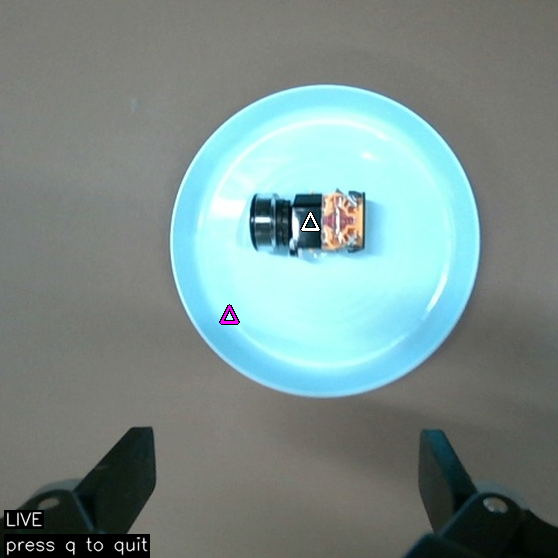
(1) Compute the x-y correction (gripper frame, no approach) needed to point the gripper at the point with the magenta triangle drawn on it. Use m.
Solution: left 0.045; up 0.032
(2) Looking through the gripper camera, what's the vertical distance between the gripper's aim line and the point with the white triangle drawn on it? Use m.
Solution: up 0.089
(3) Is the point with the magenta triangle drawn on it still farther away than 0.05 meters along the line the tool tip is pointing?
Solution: Yep.
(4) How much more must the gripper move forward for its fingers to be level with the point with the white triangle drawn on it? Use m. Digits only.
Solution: 0.102
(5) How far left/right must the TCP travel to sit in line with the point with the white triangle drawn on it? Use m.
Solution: right 0.007
